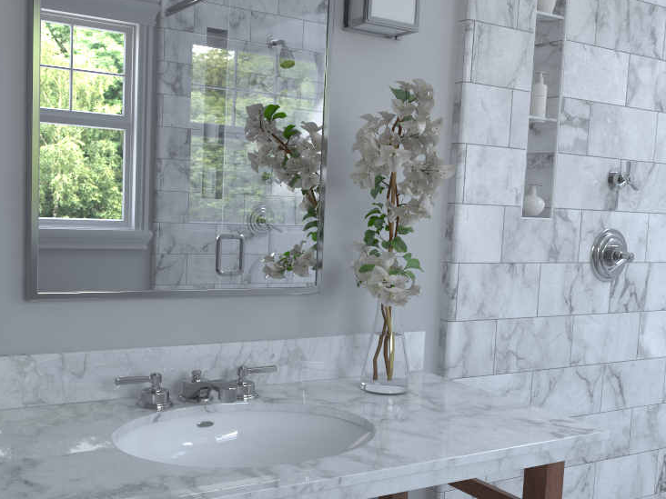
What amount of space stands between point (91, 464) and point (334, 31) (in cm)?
119

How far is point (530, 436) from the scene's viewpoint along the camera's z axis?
1.61 metres

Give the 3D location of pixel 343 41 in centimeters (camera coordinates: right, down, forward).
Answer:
(3, -51, 201)

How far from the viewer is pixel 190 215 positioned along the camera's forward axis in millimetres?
1794

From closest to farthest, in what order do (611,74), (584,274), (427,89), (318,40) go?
(427,89)
(318,40)
(584,274)
(611,74)

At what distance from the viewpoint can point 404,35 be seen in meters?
2.10

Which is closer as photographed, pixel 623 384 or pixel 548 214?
pixel 623 384

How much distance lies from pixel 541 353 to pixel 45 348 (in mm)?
3450

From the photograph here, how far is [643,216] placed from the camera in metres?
4.79

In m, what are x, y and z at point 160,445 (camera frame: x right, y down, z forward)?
(-0.36, 0.41, 1.65)

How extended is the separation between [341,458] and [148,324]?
1.98 feet

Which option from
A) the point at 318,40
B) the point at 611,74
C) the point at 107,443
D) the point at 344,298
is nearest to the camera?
the point at 107,443

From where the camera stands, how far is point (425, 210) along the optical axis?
184 centimetres

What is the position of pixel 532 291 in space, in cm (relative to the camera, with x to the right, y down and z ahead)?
(118, 25, 477)

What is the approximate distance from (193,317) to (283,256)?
0.26 m

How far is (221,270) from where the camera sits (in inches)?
72.6

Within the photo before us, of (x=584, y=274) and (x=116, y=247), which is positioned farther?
(x=584, y=274)

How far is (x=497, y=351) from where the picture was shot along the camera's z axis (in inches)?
186

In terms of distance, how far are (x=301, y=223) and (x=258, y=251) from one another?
0.43ft

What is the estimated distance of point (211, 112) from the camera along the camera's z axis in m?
1.80

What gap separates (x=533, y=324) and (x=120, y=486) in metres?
3.77

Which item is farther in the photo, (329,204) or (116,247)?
(329,204)

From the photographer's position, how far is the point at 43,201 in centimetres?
162
